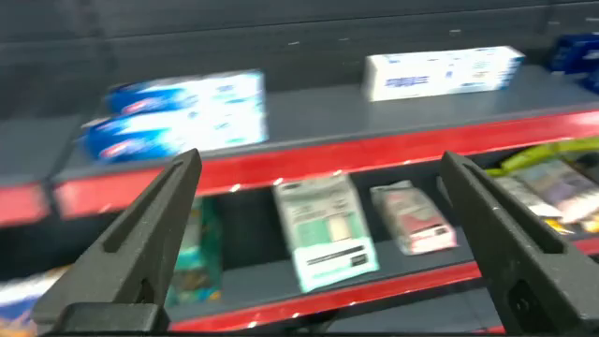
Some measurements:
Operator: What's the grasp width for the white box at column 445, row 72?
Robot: Just about 6 centimetres.
